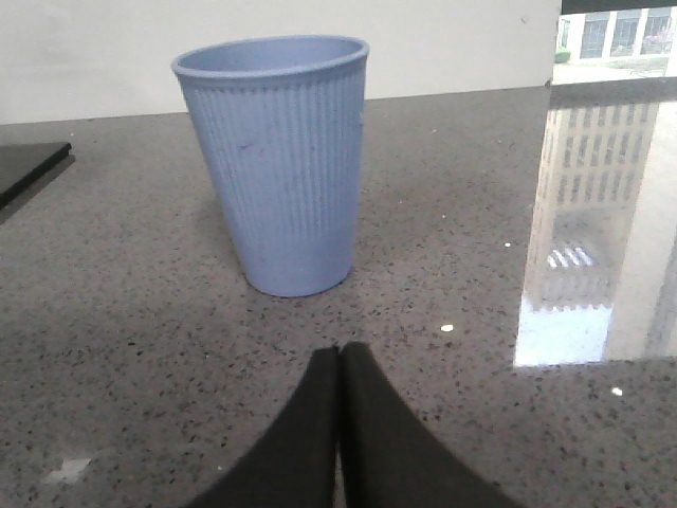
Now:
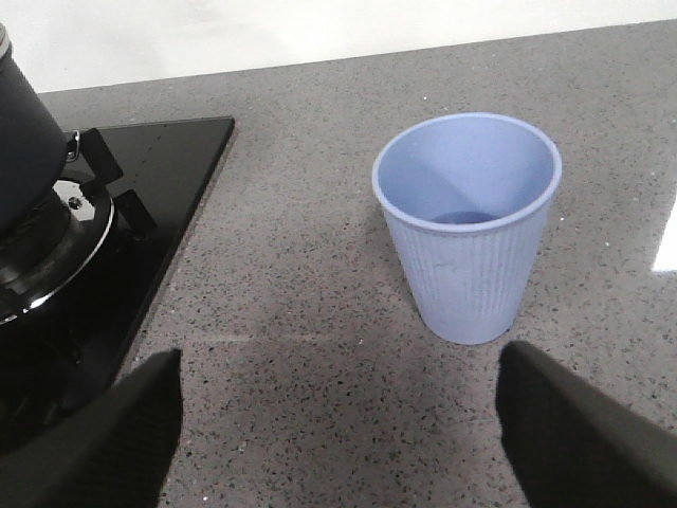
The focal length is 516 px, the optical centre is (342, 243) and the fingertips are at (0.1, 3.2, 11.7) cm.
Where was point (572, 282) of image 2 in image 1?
[410, 243]
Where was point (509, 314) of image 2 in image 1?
[337, 251]
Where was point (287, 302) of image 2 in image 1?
[84, 278]
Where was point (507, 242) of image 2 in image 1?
[314, 108]
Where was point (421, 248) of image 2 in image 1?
[222, 123]
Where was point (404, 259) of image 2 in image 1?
[210, 158]
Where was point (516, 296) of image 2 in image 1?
[342, 218]
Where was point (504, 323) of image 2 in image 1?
[332, 261]
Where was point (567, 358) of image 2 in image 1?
[402, 299]
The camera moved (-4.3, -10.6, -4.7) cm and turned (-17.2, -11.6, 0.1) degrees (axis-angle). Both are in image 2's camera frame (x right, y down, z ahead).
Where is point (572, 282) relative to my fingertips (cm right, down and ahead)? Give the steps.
In image 1: (410, 243)
Lens distortion: small
Corrected for the turn = (410, 243) rotated by (17.2, 11.6, -0.1) degrees = (528, 78)
Shift in y = 78 − 282 = -204 px
Pixels from centre = 78 − 243 = -165 px
Depth = (focal length × move down − pixels from centre × move ahead) ÷ shift = (516 × (-10.6) − (-165) × (-4.7)) ÷ (-204) = (-5469.6 − 775.5) ÷ (-204) = -6245.1 ÷ (-204) = 30.6 cm
Right of the camera = (x − centre x) × depth ÷ focal length = (572 − 342) × 30.6 ÷ 516 = 13.6 cm
Down from the camera = (y − centre y) × depth ÷ focal length = (282 − 243) × 30.6 ÷ 516 = 2.3 cm
From the fingertips = (right, down, depth) − fingertips = (13.6, 2.3, 30.6) − (0.1, 3.2, 11.7) = (13.5, -0.9, 18.9) cm
Would closing now pinch that exact spot? no
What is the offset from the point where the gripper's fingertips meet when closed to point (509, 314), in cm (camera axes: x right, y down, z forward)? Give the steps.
In image 1: (337, 251)
Lens distortion: small
Corrected for the turn = (337, 251) rotated by (17.2, 11.6, -0.1) degrees = (445, 90)
Shift in y = 90 − 314 = -224 px
Pixels from centre = 90 − 243 = -153 px
Depth = (focal length × move down − pixels from centre × move ahead) ÷ shift = (516 × (-10.6) − (-153) × (-4.7)) ÷ (-224) = (-5469.6 − 719.1) ÷ (-224) = -6188.7 ÷ (-224) = 27.6 cm
Right of the camera = (x − centre x) × depth ÷ focal length = (509 − 342) × 27.6 ÷ 516 = 8.9 cm
Down from the camera = (y − centre y) × depth ÷ focal length = (314 − 243) × 27.6 ÷ 516 = 3.8 cm
From the fingertips = (right, down, depth) − fingertips = (8.9, 3.8, 27.6) − (0.1, 3.2, 11.7) = (8.8, 0.6, 15.9) cm
Would closing now pinch that exact spot? no
